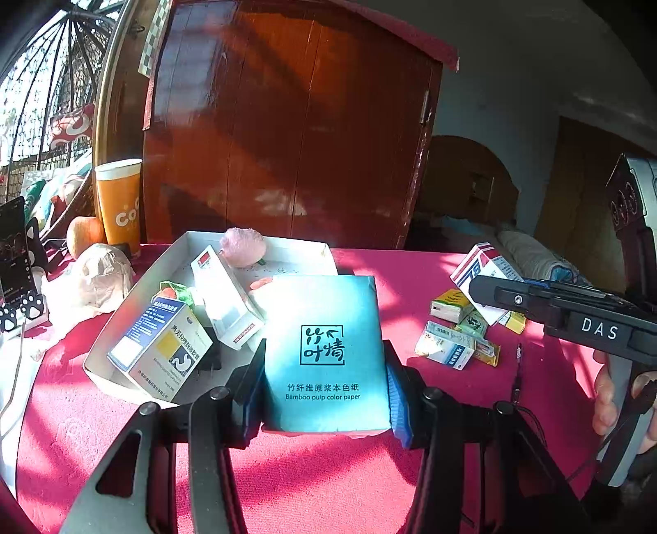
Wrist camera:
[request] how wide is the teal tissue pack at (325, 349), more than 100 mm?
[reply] Nope.
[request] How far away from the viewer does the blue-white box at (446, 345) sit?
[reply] 263 mm.
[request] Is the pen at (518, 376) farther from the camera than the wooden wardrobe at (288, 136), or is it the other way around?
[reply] The wooden wardrobe.
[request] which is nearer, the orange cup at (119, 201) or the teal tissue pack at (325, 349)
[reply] The teal tissue pack.
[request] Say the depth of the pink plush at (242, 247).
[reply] 361 mm.
